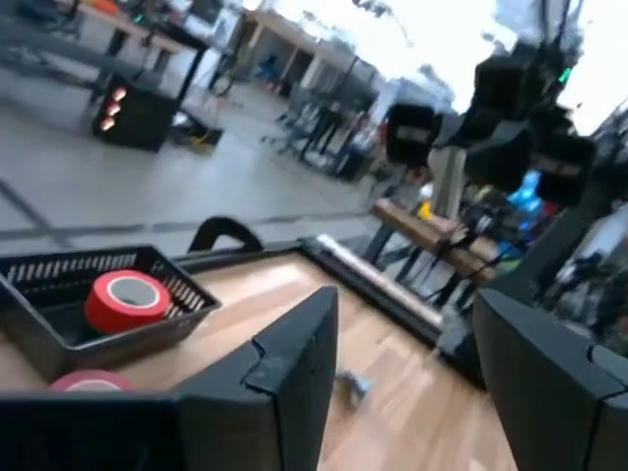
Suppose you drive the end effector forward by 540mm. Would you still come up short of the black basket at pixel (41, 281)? no
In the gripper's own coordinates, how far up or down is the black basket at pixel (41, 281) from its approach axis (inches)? down by 4.1in
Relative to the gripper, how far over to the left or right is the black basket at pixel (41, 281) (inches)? left by 11.6in
